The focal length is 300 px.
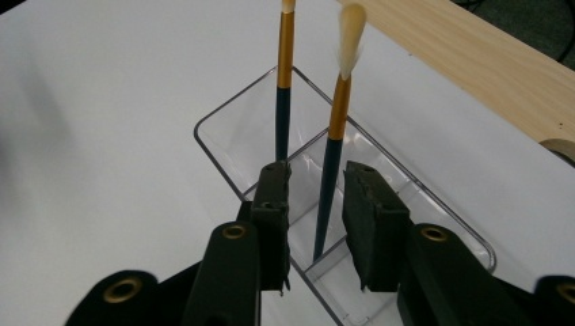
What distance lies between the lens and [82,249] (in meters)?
0.242

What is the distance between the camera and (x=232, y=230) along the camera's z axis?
0.072m

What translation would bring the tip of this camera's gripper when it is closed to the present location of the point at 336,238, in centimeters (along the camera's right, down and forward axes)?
(2.7, 4.7, 9.9)

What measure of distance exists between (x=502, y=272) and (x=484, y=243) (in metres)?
0.019

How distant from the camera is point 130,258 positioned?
0.231 m

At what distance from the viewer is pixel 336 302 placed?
0.195 meters

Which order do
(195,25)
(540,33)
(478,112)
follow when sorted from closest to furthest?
(478,112), (195,25), (540,33)

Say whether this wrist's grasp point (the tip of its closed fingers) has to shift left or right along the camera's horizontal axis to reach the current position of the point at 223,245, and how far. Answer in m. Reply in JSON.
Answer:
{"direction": "left", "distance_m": 0.023}

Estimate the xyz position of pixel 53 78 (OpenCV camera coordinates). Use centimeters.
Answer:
(-26.4, -9.6, 33.0)

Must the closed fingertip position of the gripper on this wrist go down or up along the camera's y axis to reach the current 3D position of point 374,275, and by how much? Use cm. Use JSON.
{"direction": "down", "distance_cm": 2.3}

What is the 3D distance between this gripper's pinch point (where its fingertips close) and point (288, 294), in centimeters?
12.3

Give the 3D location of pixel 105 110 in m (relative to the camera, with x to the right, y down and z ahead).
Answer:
(-0.186, -0.053, 0.299)

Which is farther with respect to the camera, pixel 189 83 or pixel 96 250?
pixel 189 83

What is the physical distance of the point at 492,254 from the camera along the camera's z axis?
0.194 metres

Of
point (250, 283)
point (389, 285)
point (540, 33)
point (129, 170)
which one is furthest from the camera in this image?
point (540, 33)

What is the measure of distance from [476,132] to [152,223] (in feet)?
0.885

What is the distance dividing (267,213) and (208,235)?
16.9cm

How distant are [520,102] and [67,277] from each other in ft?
1.345

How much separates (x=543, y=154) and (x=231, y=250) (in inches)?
9.97

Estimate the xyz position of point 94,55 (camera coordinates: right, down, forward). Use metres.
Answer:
(-0.221, -0.124, 0.335)

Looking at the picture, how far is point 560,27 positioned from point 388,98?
1324 millimetres

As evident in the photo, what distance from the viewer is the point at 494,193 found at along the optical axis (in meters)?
0.210

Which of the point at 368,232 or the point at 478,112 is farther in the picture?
the point at 478,112

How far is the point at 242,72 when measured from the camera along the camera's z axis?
288 millimetres

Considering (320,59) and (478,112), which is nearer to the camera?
(478,112)

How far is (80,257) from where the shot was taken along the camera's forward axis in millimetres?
239

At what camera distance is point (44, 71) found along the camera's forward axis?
337mm
